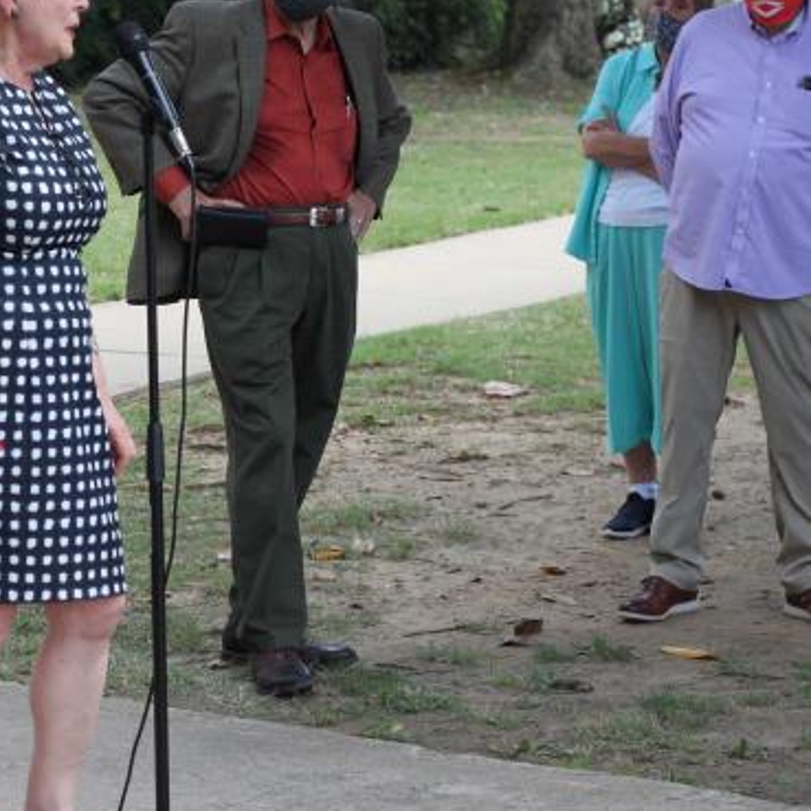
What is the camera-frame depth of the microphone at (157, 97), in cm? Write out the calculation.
Opposite edges: (126, 22), (186, 172)
Actual size across the line of sight ≈ 30.4 cm
Apparent size = √((186 - 126)² + (172 - 22)²) = 162 px
Focal length ≈ 3630 px
Distance from the camera = focal length × actual size / apparent size = 3630 × 30.4 / 162 = 681.2 cm
